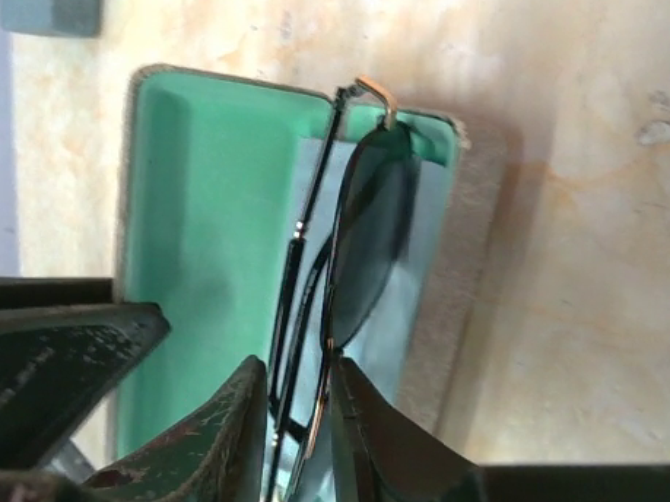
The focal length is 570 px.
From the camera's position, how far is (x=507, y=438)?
165mm

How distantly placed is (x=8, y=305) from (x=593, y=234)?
17.3cm

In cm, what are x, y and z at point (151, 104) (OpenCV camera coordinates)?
(-5.3, -4.2, 16.6)

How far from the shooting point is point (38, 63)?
0.53m

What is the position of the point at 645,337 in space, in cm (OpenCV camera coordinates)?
(7.4, 2.1, 13.6)

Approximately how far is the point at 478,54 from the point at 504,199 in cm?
4.3

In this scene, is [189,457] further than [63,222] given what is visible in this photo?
No

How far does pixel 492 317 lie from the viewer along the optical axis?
0.17 metres

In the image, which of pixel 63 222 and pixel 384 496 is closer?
pixel 384 496

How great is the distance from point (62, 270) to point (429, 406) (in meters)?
0.44

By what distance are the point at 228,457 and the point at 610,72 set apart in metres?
0.12

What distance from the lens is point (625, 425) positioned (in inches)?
5.51

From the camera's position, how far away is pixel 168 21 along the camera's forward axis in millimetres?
322

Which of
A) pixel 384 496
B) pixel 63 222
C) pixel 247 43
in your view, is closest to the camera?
pixel 384 496

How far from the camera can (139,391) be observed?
19.6 cm

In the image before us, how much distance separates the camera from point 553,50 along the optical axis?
0.502 ft

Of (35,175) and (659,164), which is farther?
(35,175)

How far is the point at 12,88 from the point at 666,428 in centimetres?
68.5

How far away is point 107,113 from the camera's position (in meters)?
0.40

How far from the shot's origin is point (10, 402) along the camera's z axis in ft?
0.52

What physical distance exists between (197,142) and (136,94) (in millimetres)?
24

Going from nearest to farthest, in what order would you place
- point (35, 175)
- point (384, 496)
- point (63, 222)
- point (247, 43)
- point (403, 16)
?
1. point (384, 496)
2. point (403, 16)
3. point (247, 43)
4. point (63, 222)
5. point (35, 175)

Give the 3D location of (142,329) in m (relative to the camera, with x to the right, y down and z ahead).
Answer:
(-0.061, 0.025, 0.178)
